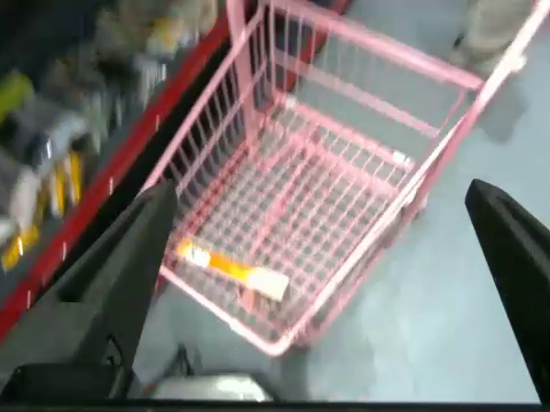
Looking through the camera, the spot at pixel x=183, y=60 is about 97.6 centimetres away.
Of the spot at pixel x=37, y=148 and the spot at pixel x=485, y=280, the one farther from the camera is the spot at pixel x=485, y=280.
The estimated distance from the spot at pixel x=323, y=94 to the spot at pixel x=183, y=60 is 64.4 centimetres.
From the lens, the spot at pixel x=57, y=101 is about 93.3 centimetres away.
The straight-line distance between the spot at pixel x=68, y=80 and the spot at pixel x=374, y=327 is 110.9 centimetres.
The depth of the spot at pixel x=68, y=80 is 96.2 centimetres.
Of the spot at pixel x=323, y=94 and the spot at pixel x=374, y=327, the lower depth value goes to the spot at pixel x=374, y=327.
